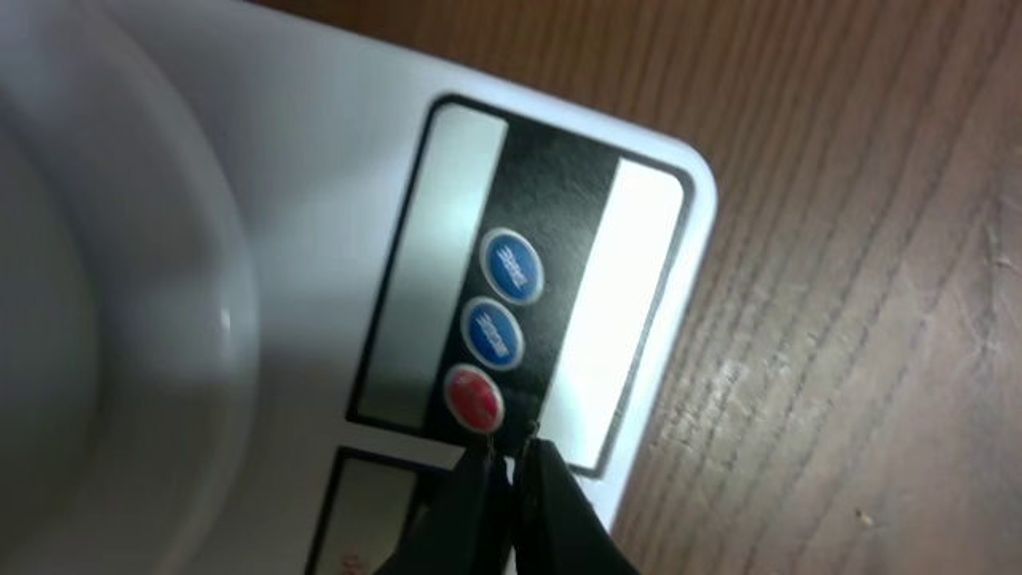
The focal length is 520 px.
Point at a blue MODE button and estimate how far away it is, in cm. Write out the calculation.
Position in the image: (491, 333)
Edges: (492, 299), (492, 368)
Size in pixels = 368 - 299 = 69 px
True size ≈ 1.4 cm
Distance = focal length · true size / size in pixels = 520 · 1.4 / 69 = 10.6 cm
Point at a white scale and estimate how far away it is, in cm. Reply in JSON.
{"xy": [289, 173], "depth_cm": 10.0}
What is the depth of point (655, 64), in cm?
11.9
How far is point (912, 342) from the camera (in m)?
0.125
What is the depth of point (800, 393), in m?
0.127
